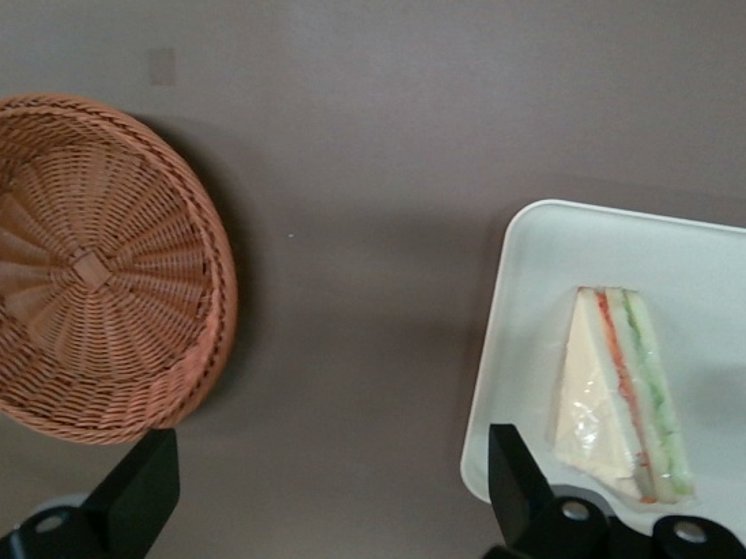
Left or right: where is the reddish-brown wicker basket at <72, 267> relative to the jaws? left
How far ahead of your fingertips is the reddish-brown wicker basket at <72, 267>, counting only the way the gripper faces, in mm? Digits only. 313
